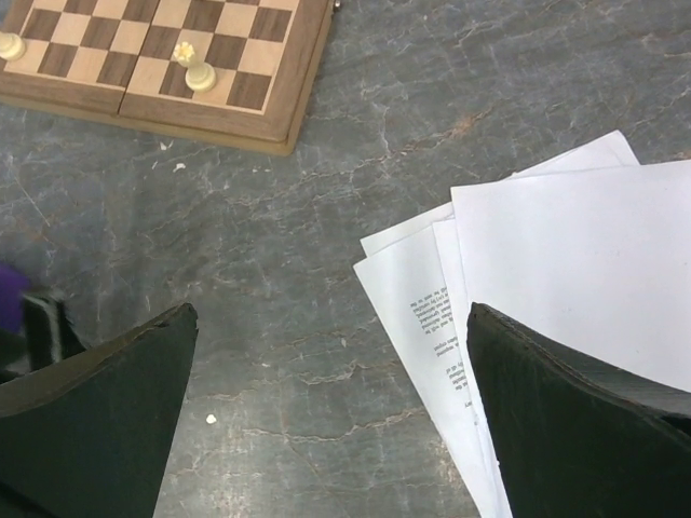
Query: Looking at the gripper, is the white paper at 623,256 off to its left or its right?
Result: right
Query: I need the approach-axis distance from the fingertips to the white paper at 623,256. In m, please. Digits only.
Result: 0.127
